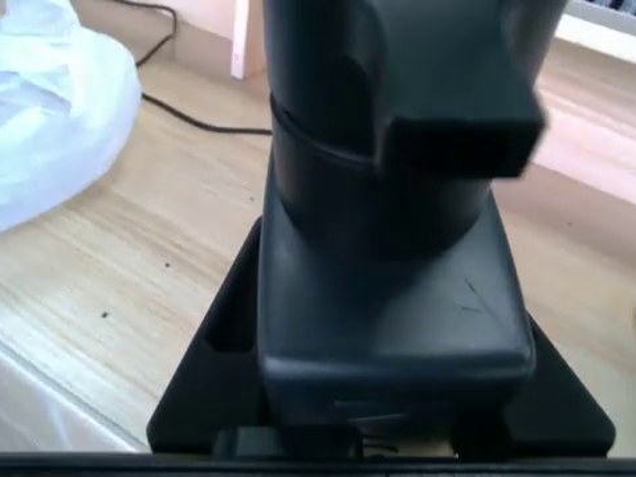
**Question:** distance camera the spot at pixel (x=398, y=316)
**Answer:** Around 67 millimeters.

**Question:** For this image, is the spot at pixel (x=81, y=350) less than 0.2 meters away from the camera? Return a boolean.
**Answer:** False

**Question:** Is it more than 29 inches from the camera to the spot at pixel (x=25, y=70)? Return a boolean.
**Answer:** False

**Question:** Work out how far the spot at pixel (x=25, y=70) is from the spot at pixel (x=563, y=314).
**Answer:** Around 568 millimeters.

